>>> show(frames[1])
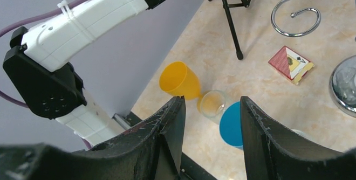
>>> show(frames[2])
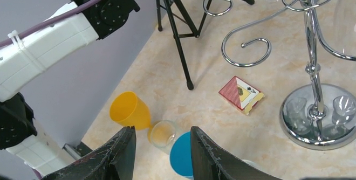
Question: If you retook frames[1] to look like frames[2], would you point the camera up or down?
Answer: up

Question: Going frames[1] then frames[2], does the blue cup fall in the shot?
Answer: yes

